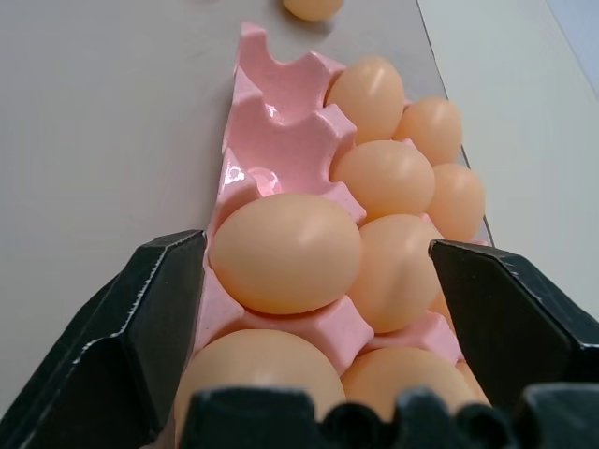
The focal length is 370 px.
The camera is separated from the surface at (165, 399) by 67 millimeters.
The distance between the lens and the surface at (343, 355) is 115 millimeters.
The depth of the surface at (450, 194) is 170 millimeters.
